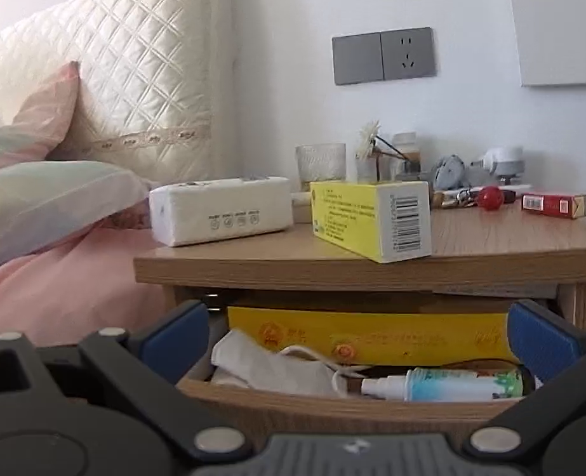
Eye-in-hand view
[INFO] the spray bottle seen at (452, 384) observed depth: 13.6 inches
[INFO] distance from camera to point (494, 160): 26.1 inches
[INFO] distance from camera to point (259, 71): 32.8 inches
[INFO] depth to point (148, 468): 2.2 inches
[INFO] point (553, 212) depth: 16.5 inches
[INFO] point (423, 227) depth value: 12.5 inches
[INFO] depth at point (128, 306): 20.6 inches
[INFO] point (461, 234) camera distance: 15.6 inches
